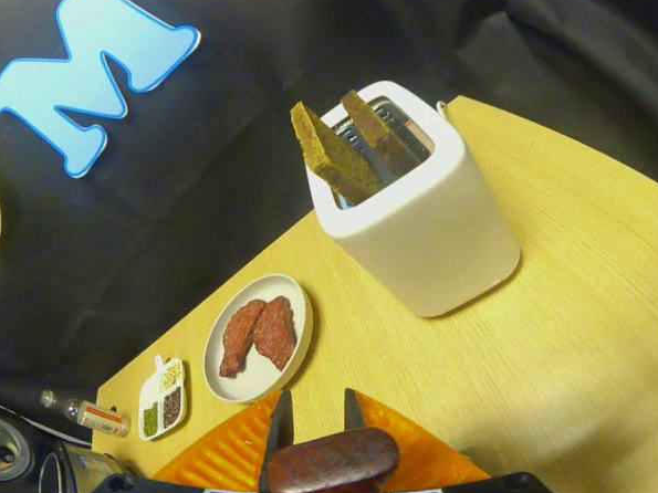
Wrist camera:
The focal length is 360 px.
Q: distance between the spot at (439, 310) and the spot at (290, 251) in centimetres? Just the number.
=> 31.3
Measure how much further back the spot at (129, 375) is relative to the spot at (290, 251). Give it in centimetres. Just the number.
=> 12.1
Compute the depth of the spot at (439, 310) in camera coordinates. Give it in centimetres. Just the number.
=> 30.3
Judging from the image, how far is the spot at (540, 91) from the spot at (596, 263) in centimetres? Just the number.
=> 52.6
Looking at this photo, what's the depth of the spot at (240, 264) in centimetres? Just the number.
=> 69.1
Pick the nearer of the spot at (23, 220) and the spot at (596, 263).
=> spot at (596, 263)
